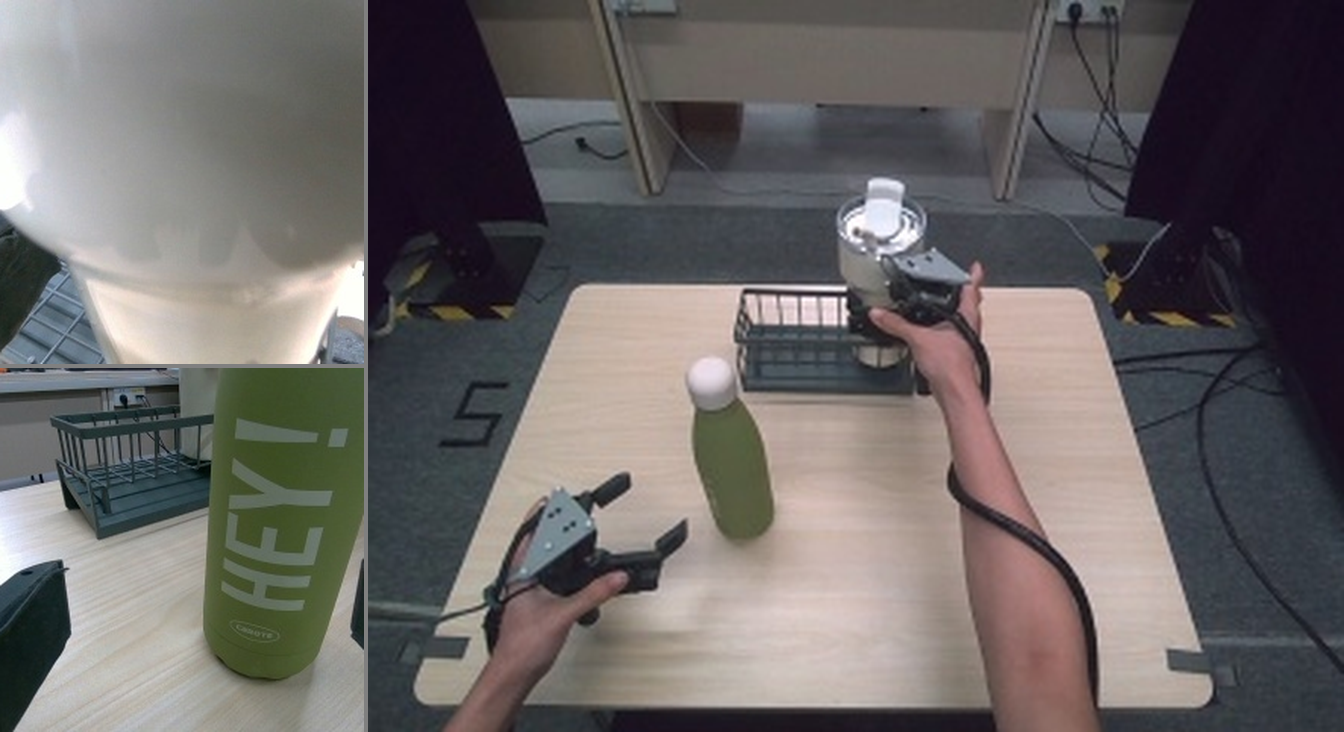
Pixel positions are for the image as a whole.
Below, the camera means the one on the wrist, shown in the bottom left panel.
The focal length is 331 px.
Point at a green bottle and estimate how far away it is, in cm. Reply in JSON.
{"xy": [287, 520], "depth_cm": 12.6}
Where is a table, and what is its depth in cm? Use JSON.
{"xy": [114, 619], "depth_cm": 22.2}
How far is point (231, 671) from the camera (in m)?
0.184
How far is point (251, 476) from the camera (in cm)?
12.4
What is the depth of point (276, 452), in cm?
11.5
